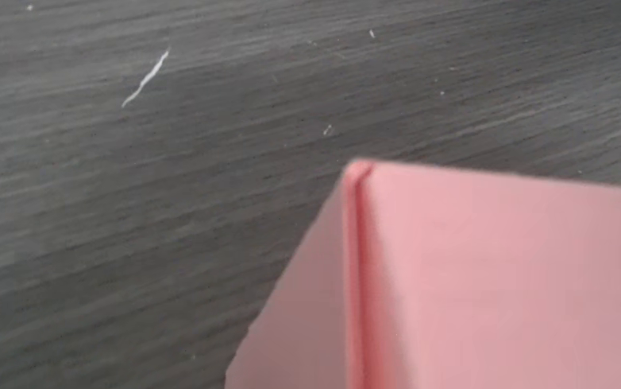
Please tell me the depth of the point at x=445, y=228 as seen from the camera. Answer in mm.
About 65 mm.
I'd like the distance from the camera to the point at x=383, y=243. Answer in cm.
About 6.2 cm.
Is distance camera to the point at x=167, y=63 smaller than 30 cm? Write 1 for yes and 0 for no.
1
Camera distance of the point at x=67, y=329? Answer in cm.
About 13.9 cm.
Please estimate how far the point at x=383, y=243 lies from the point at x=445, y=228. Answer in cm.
About 0.8 cm.
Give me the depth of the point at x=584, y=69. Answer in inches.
About 8.6 in.
